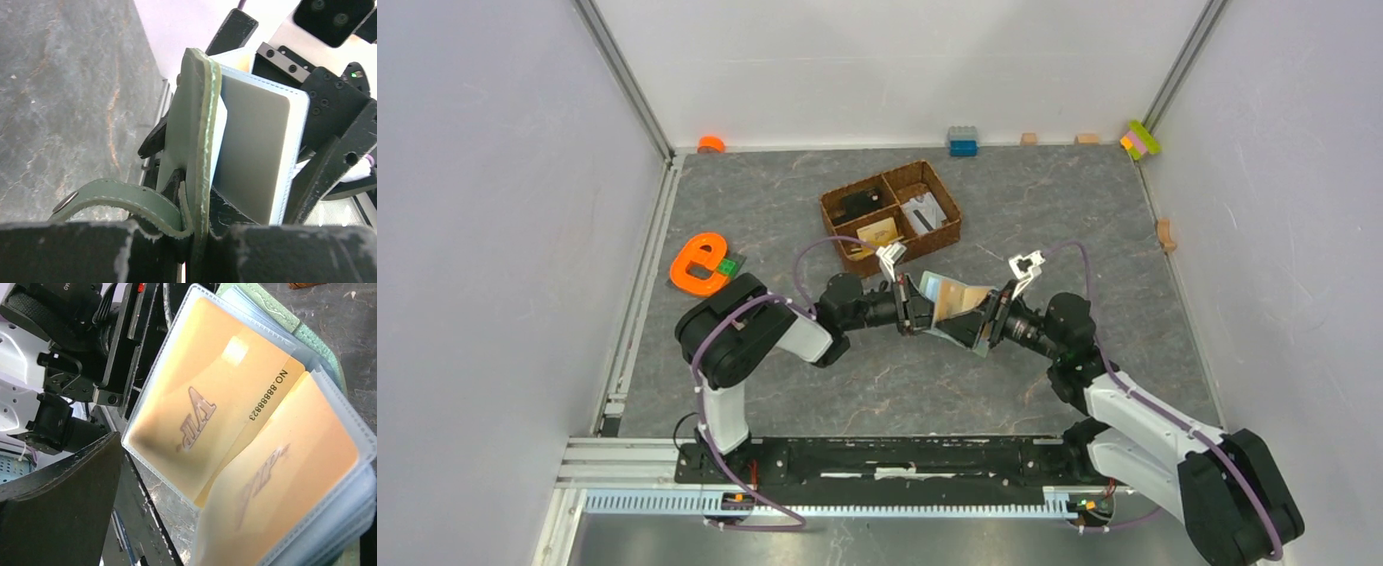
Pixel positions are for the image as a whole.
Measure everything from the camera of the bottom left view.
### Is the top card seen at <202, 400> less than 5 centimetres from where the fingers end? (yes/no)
Yes

